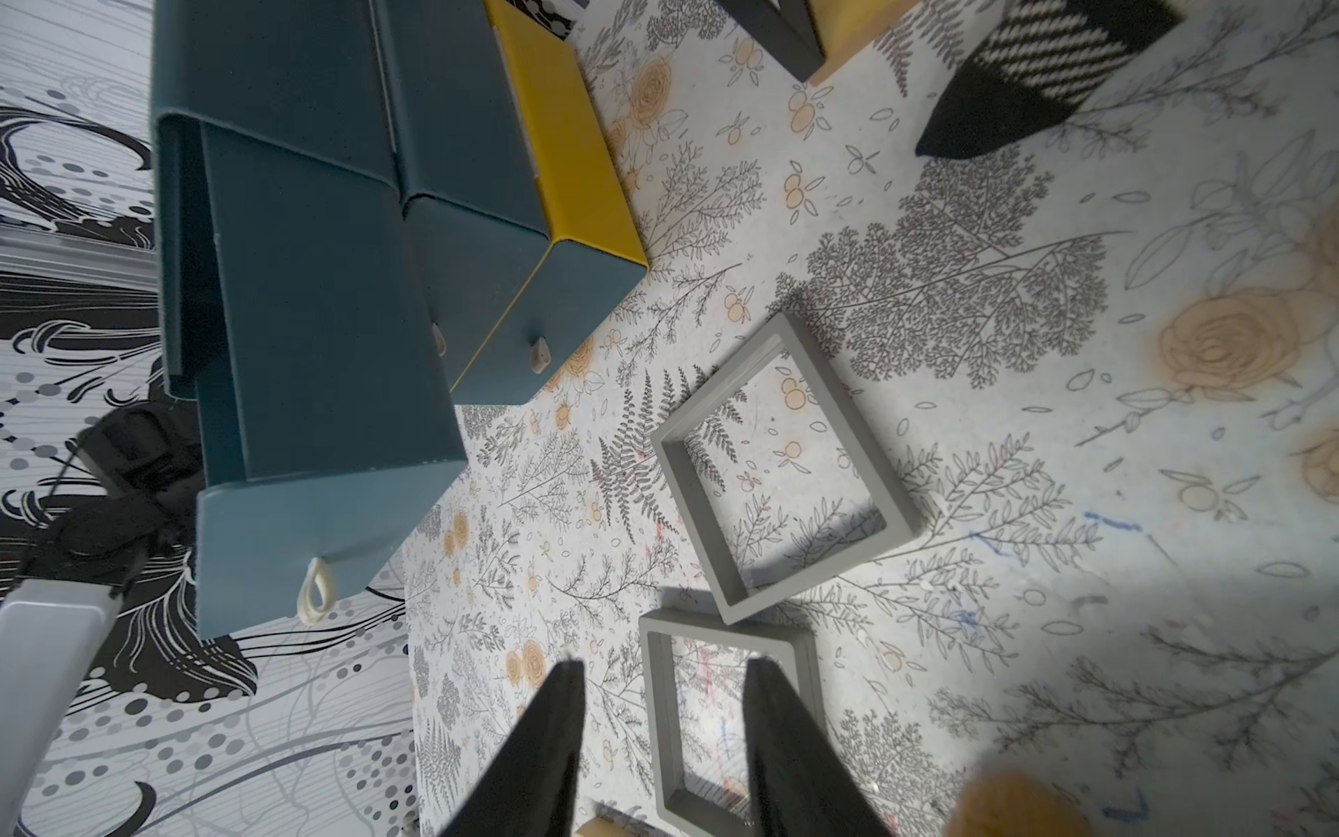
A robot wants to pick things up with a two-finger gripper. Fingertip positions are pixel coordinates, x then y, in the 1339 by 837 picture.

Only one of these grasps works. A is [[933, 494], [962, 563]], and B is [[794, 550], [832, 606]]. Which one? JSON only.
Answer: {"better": "B", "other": "slips"}

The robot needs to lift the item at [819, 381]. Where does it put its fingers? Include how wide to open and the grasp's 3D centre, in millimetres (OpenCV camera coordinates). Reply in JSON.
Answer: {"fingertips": [[823, 435], [879, 396]], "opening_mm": 31, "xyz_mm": [86, -1, 215]}

